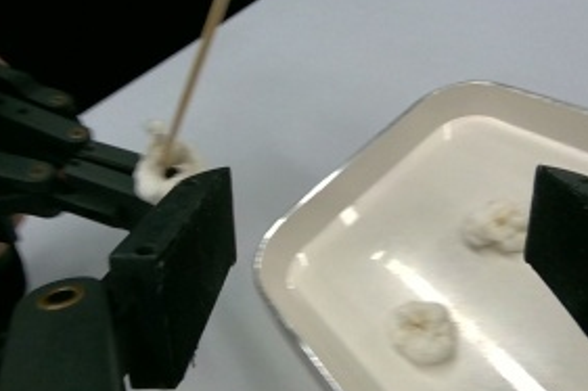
which of the small white dumpling near (423, 327) and the tray does the camera see from farther away -> The more distant is the tray.
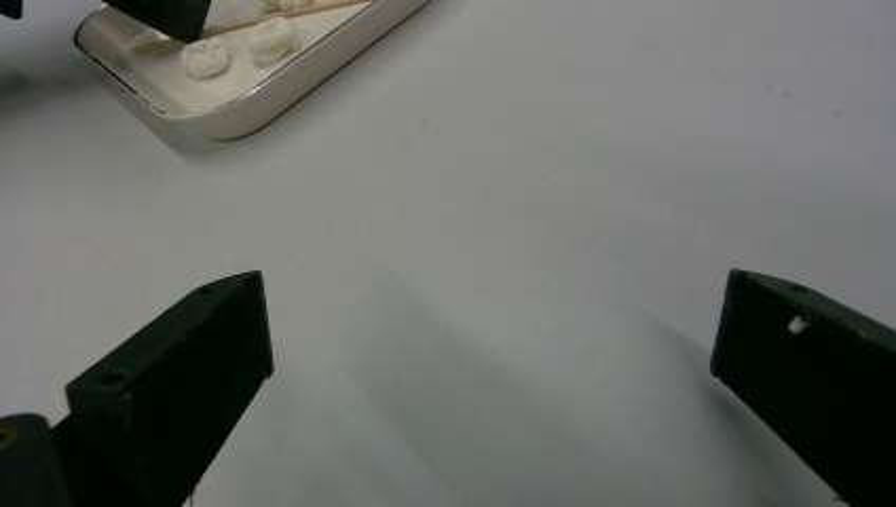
which of the white square tray and the small white dumpling near (203, 55) does the camera see from farther away -> The more distant is the small white dumpling.
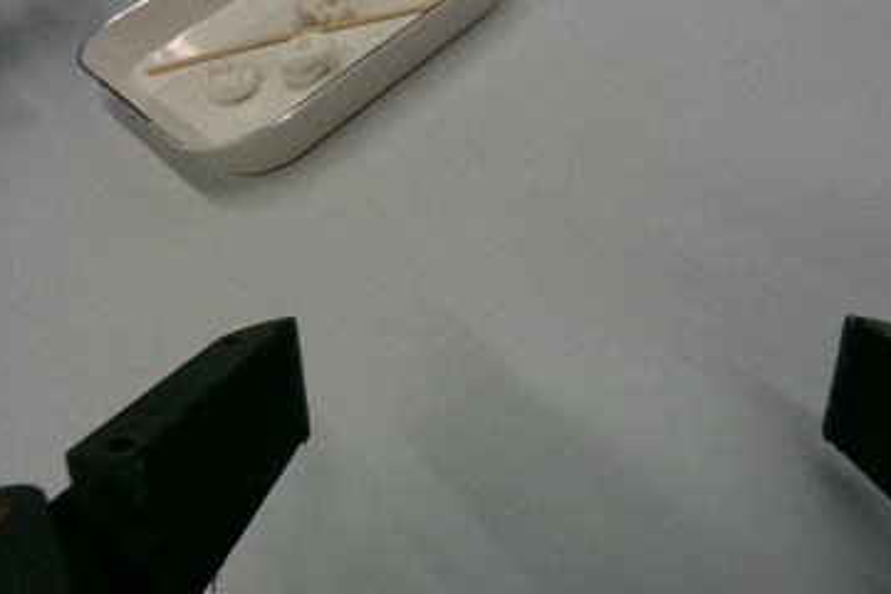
which of the small white dumpling near (308, 58) and the thin wooden skewer does the camera see from farther away -> The more distant is the thin wooden skewer.
